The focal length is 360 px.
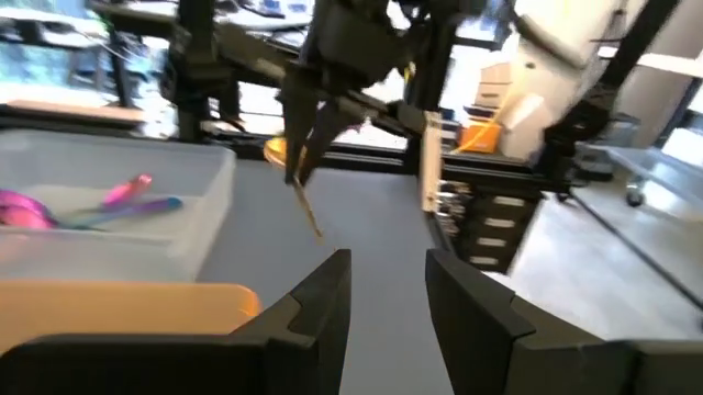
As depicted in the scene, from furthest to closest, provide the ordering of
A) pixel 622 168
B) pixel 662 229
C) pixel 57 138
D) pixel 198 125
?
pixel 622 168, pixel 662 229, pixel 198 125, pixel 57 138

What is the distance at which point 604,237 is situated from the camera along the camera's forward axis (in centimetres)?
222.7

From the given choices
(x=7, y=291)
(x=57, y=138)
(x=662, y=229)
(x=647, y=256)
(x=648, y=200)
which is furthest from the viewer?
(x=648, y=200)

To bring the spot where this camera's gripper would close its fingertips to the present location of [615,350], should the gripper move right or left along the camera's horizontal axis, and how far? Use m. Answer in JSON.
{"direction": "right", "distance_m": 0.018}

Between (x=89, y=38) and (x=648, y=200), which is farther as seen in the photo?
(x=648, y=200)

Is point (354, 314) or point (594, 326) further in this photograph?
point (594, 326)

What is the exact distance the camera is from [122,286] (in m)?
0.23

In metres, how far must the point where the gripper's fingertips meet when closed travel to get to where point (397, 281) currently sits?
0.27

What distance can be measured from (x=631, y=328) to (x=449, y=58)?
170.9cm

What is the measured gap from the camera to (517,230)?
63.7 cm

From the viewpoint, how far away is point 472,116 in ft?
10.59

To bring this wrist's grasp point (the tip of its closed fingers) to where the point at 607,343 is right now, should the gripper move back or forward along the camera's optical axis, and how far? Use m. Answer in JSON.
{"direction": "back", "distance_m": 0.070}

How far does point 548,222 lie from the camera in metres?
2.32

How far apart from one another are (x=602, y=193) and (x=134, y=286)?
11.014 ft

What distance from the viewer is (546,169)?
0.61m

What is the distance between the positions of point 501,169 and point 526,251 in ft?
5.15

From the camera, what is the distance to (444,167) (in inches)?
23.71

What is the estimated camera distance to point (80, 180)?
0.43 meters

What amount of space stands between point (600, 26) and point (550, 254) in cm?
213.1

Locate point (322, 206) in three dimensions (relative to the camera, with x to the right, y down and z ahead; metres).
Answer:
(-0.043, 0.008, 0.474)

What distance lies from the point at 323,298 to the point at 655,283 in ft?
8.06

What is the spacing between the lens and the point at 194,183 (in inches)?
17.40

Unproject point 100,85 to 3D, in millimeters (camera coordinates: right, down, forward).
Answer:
(-1742, -795, 2410)

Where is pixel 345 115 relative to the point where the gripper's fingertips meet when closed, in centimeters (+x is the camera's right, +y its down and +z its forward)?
(-1.8, -8.8, 17.8)

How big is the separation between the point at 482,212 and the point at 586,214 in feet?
7.69

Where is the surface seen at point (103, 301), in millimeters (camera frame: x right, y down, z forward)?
(-163, 65, 228)

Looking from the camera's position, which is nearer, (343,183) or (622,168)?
(343,183)
